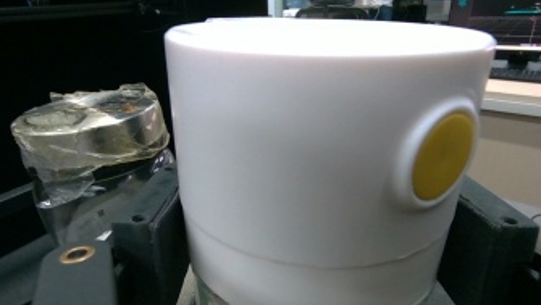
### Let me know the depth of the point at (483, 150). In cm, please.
around 133.7 centimetres

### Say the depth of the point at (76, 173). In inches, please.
around 5.6 inches

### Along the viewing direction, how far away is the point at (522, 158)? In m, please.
around 1.264 metres

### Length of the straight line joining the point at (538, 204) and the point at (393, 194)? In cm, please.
around 158.7 centimetres

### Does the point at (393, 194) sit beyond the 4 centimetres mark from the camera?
yep

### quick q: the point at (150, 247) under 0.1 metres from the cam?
yep

